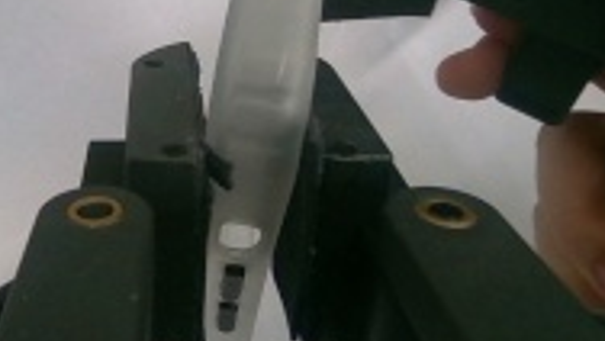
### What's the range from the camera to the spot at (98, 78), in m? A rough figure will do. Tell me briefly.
From where the picture was taken, the spot at (98, 78) is about 0.23 m away.

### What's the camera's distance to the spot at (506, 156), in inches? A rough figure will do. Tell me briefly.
The z-distance from the camera to the spot at (506, 156) is 14 in.

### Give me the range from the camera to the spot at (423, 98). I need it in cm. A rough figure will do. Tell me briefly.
The spot at (423, 98) appears at a camera distance of 34 cm.

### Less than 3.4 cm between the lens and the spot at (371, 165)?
No

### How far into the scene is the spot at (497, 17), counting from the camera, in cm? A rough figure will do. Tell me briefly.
Looking through the camera, the spot at (497, 17) is about 18 cm away.

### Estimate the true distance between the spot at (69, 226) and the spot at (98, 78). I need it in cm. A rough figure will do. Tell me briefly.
The Euclidean distance from the spot at (69, 226) to the spot at (98, 78) measures 17 cm.

